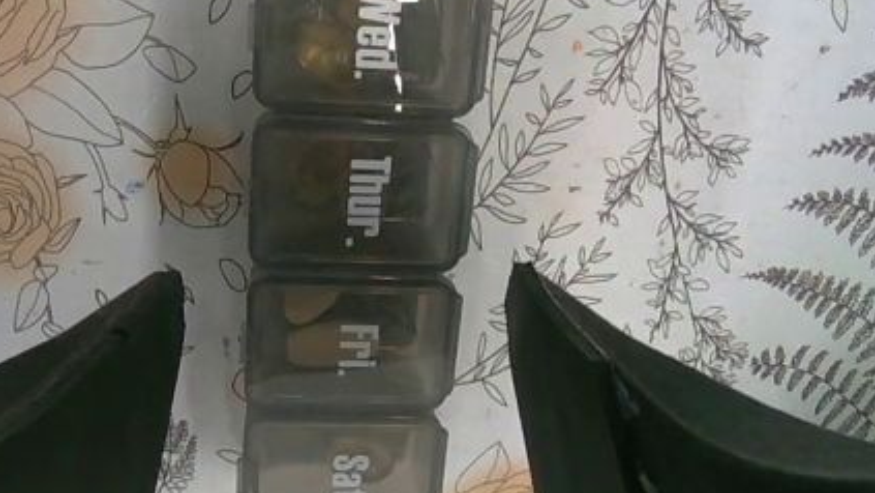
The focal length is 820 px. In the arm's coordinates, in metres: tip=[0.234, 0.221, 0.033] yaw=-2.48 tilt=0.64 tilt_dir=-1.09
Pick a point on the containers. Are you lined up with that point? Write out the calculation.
Containers: at (363, 179)
Where the gripper would land if it went straight down: (344, 289)
Gap right in the image ≈ 0.001 m
Gap up in the image ≈ 0.023 m
Image right, in the arm's axes = (cos(yaw), sin(yaw)) = (cos(-2.48), sin(-2.48)) = (-0.789, -0.614)
Image up, in the arm's axes = (-sin(yaw), cos(yaw)) = (0.614, -0.789)
Move = gap right * image right + gap up * image up = 0.001 * (-0.789, -0.614) + 0.023 * (0.614, -0.789) = (0.013, -0.019) m
Goal = tip + move = (0.234, 0.221) + (0.013, -0.019) = (0.247, 0.202) m
Length of the move = sqrt(0.013^2 + (-0.019)^2) = 0.023 m
Lined up (within 0.02 m)? 0.023 >= 0.02, so no
